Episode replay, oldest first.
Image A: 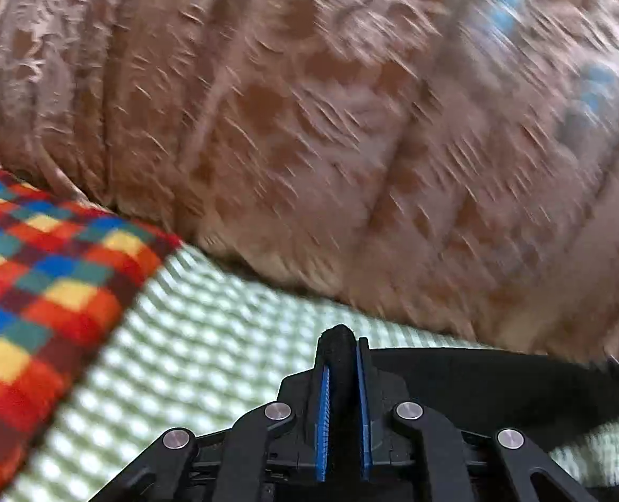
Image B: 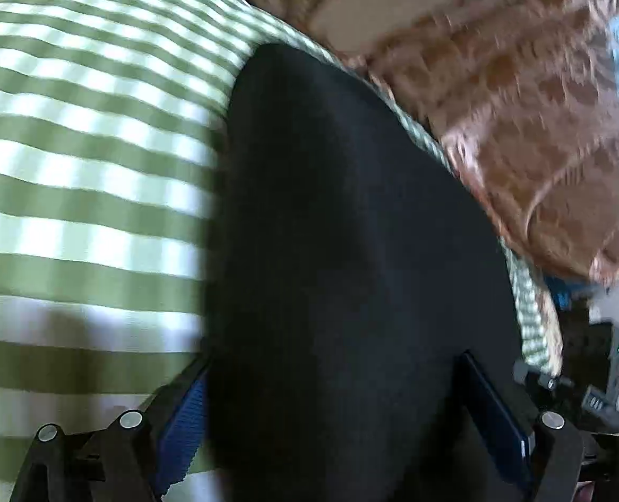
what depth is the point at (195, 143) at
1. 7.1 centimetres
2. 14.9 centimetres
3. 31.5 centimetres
2
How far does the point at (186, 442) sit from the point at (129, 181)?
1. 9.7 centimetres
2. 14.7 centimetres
1
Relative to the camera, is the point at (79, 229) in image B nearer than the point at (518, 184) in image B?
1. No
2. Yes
2
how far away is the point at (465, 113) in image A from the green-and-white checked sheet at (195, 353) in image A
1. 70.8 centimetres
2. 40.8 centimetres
2
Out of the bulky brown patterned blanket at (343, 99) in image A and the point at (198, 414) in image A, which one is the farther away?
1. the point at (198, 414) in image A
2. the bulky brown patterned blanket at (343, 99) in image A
2
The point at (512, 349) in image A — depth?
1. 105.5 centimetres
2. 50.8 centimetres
2
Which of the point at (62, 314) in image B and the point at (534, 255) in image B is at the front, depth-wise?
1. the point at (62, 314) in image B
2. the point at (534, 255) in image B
1
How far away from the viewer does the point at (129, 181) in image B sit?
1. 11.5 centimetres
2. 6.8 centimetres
1
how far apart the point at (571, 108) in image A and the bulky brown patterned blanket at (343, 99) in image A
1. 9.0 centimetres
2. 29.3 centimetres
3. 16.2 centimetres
2
